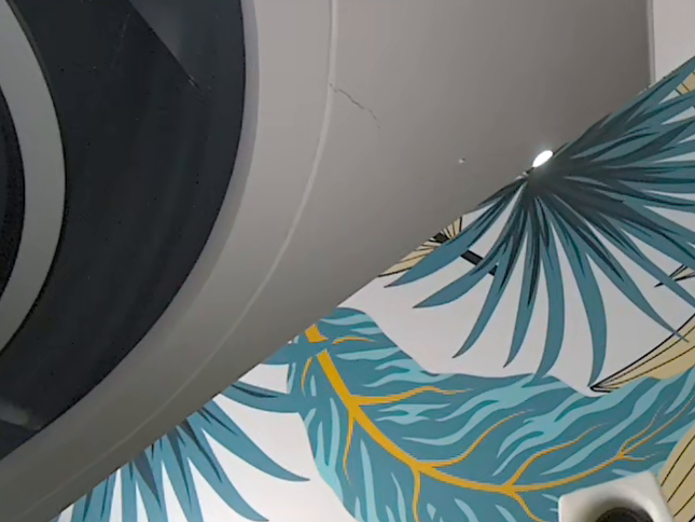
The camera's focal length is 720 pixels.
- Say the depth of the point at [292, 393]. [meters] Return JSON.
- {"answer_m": 0.815}
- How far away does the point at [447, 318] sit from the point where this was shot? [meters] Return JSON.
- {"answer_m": 0.788}
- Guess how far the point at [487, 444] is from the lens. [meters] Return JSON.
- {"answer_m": 0.722}
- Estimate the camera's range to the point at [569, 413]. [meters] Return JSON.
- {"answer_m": 0.705}
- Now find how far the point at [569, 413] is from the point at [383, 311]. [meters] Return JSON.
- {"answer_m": 0.229}
